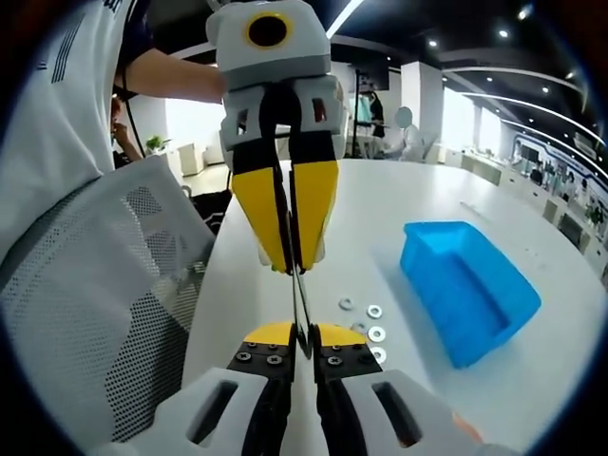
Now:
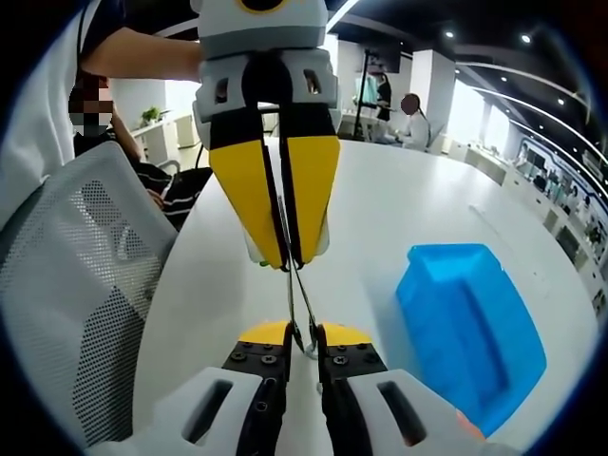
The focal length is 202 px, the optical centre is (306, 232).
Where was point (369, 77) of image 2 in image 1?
[361, 97]
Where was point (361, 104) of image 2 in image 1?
[356, 123]
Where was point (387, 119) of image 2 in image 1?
[382, 135]
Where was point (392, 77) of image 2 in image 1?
[383, 94]
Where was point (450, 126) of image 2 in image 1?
[444, 135]
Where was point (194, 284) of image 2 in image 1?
[240, 269]
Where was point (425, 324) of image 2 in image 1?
[425, 276]
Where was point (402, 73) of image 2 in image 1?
[392, 89]
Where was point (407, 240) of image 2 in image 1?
hidden
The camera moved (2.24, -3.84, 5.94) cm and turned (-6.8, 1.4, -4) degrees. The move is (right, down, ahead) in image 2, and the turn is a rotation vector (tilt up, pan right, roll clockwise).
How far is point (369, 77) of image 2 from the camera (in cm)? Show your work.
In image 1: (361, 97)
Lens distortion: too large to triangulate
Depth: about 134.9 cm
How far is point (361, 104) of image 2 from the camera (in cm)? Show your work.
In image 1: (356, 123)
Lens distortion: too large to triangulate
Depth: about 155.3 cm
